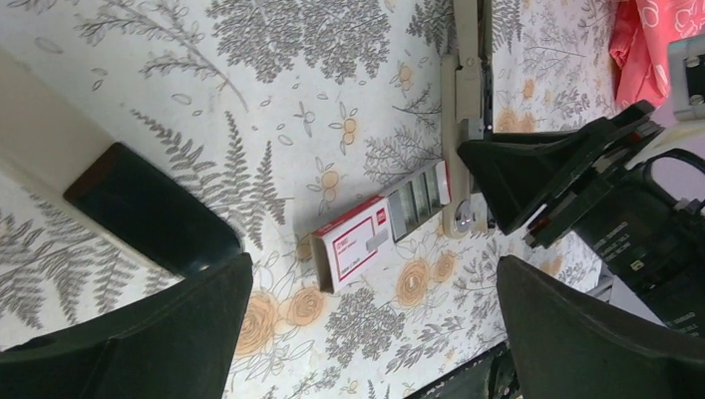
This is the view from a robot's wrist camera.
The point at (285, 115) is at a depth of 242 mm.
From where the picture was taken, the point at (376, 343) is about 330 mm away.
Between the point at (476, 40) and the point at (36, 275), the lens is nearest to the point at (36, 275).
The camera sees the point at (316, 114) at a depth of 255 mm.
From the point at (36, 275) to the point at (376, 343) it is 224 mm.
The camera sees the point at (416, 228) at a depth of 325 mm.
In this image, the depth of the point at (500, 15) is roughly 360 mm.
